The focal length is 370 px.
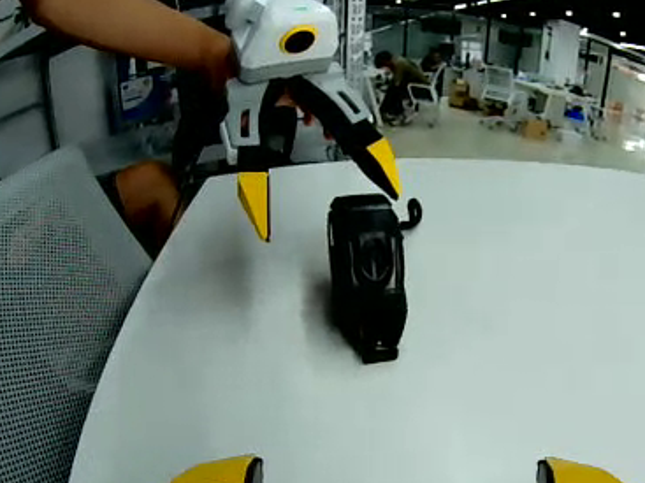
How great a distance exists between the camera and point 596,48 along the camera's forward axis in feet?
12.560

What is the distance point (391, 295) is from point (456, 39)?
5733 mm

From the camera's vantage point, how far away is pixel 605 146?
11.345 ft

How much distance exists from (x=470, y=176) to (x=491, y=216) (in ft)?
0.474

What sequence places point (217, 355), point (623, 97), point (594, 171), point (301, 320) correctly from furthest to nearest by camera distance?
point (623, 97) → point (594, 171) → point (301, 320) → point (217, 355)

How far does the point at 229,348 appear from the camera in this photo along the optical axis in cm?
24.2

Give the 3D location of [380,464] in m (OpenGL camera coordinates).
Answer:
(0.025, -0.110, -0.160)

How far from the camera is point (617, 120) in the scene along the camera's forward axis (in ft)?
12.291

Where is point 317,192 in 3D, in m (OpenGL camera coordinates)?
(-0.008, 0.063, -0.477)

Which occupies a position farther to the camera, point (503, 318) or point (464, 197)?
point (464, 197)

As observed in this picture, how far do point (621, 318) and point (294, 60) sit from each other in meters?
0.339

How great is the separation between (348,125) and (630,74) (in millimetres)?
5938

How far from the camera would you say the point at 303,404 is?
19.8 cm

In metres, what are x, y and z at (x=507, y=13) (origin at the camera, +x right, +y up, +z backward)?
(2.503, 3.544, -4.321)

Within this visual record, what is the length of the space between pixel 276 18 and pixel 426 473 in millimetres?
297

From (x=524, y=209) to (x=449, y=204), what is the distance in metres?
0.101

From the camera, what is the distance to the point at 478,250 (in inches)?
13.13

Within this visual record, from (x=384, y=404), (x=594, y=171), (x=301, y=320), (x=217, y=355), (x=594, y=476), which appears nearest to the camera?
(x=594, y=476)

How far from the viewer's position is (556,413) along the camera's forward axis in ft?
0.553

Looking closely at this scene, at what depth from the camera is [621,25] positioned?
3.407 m

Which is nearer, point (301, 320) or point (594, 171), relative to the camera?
point (301, 320)

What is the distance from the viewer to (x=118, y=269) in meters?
0.330

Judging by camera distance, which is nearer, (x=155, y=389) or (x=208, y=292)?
(x=155, y=389)
